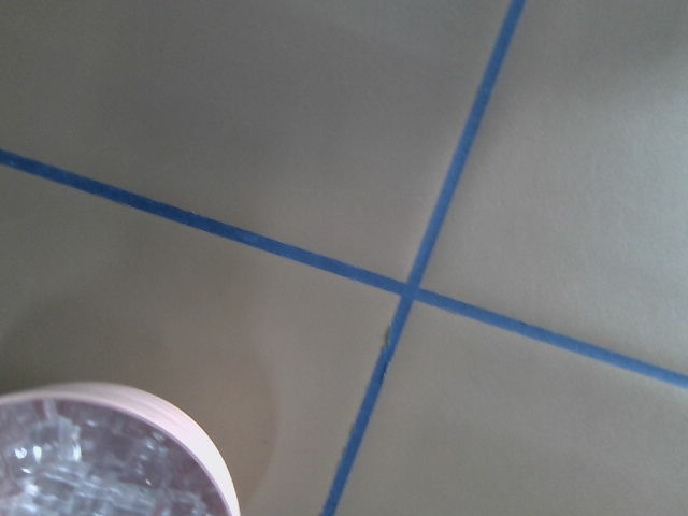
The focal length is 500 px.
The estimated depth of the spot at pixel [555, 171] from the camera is 36.1 cm.
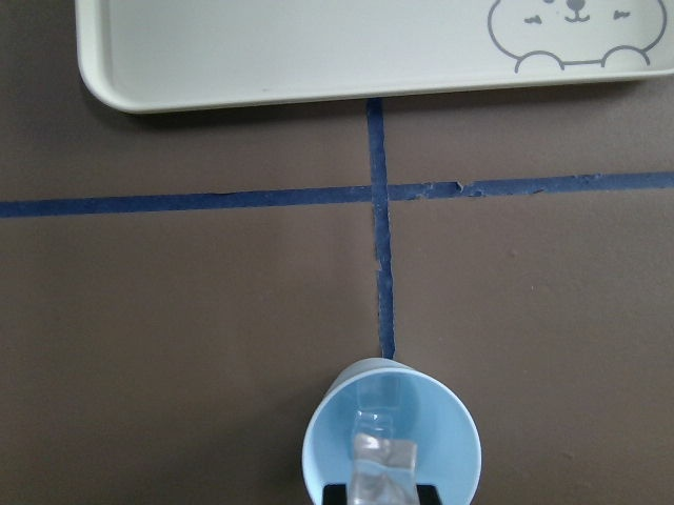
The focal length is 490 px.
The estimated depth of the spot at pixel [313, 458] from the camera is 22.3 cm.
